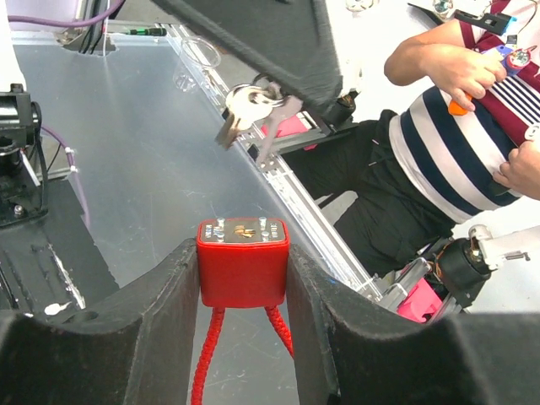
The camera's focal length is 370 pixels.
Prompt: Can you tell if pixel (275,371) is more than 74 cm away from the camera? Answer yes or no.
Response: No.

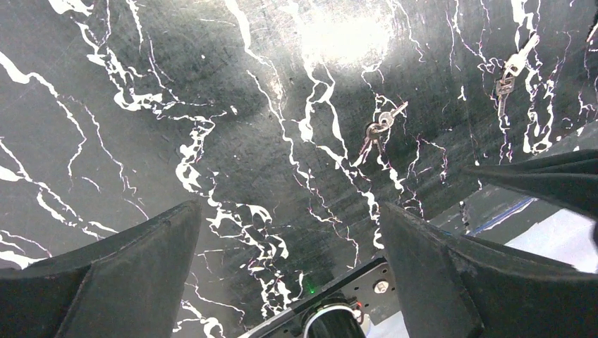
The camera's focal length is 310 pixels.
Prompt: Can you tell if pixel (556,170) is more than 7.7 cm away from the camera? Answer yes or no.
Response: Yes.

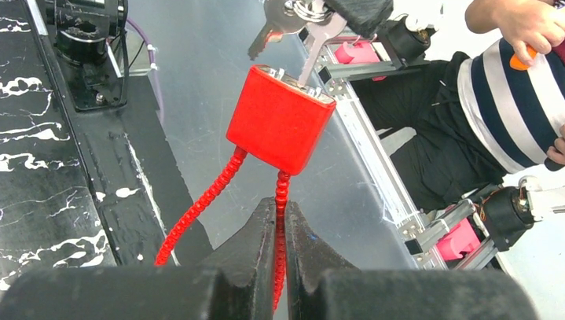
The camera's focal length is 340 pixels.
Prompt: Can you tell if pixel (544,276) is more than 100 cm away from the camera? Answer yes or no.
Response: Yes.

